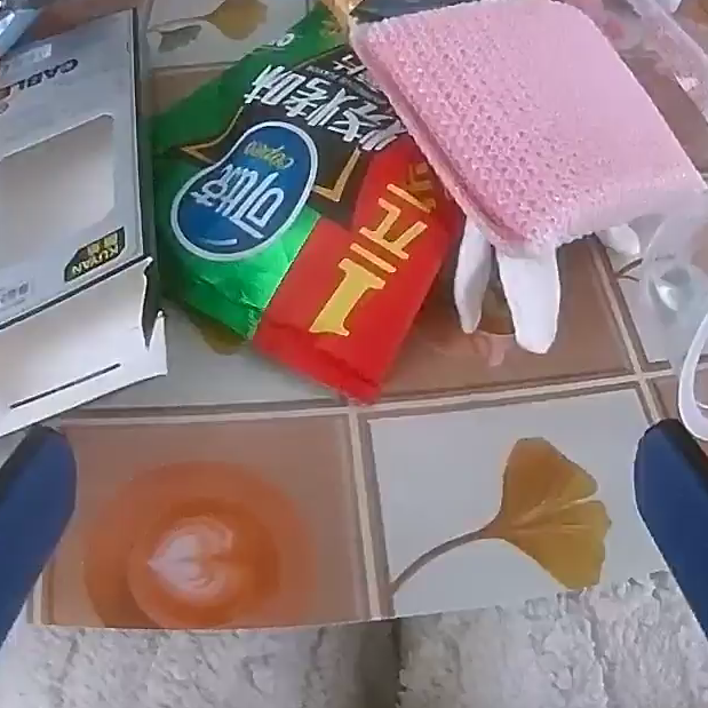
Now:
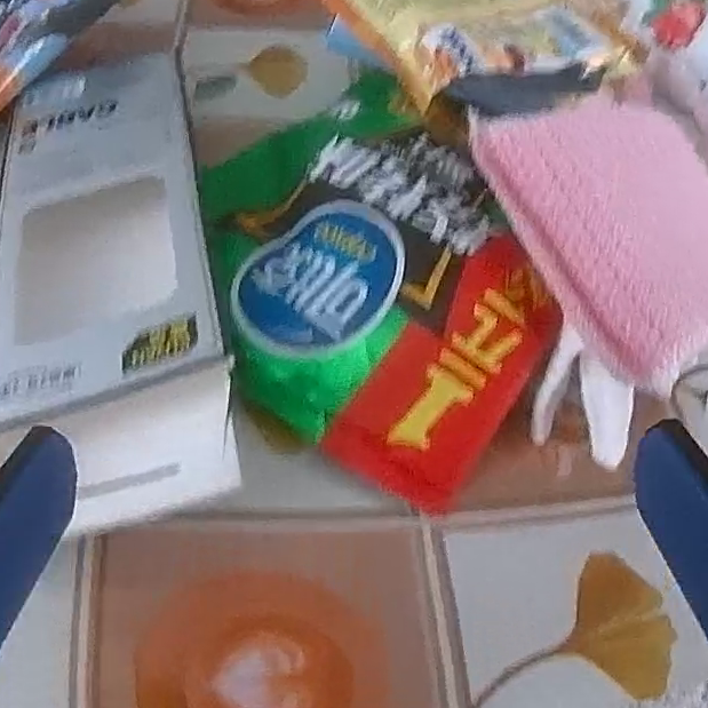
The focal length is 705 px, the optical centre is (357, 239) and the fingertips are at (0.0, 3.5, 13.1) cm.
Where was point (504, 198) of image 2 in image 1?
[388, 92]
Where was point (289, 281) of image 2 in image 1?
[220, 196]
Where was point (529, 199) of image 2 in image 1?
[404, 90]
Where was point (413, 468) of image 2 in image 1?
[339, 358]
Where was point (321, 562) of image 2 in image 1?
[252, 448]
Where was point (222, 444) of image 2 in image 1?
[144, 337]
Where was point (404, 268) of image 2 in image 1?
[316, 170]
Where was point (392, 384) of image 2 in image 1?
[310, 278]
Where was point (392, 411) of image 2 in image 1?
[312, 303]
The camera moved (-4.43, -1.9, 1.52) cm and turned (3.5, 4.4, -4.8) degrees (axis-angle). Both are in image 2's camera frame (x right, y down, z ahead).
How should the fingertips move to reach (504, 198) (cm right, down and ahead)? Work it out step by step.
Match in image 1: (388, 92)
Lens distortion: small
With the camera's turn undone = (388, 92) rotated by (-3.5, -4.4, 4.8) degrees = (344, 137)
Disparity in x = 344 - 504 = -160 px
Pixels from centre = 344 - 357 = -13 px
Depth = (focal length * move right - pixels from centre * move ahead) / disparity = (705 * (-4.43) - (-13) * 1.52) / (-160) = (-3123.15 - (-19.76)) / (-160) = -3103.39 / (-160) = 19.4 cm
Right of the camera = (x - centre x) * depth / focal length = (504 - 357) * 19.4 / 705 = 4.0 cm
Down from the camera = (y - centre y) * depth / focal length = (198 - 239) * 19.4 / 705 = -1.1 cm
From the fingertips = (right, down, depth) - fingertips = (4.0, -1.1, 19.4) - (0.0, 3.5, 13.1) = (4.0, -4.6, 6.3) cm
Between the fingers? no
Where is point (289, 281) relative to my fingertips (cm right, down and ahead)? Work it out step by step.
Match in image 1: (220, 196)
Lens distortion: small
With the camera's turn undone = (220, 196) rotated by (-3.5, -4.4, 4.8) degrees = (166, 225)
Disparity in x = 166 - 289 = -123 px
Pixels from centre = 166 - 357 = -191 px
Depth = (focal length * move right - pixels from centre * move ahead) / disparity = (705 * (-4.43) - (-191) * 1.52) / (-123) = (-3123.15 - (-290.32)) / (-123) = -2832.83 / (-123) = 23.0 cm
Right of the camera = (x - centre x) * depth / focal length = (289 - 357) * 23.0 / 705 = -2.2 cm
Down from the camera = (y - centre y) * depth / focal length = (281 - 239) * 23.0 / 705 = 1.4 cm
From the fingertips = (right, down, depth) - fingertips = (-2.2, 1.4, 23.0) - (0.0, 3.5, 13.1) = (-2.2, -2.1, 9.9) cm
Between the fingers? no
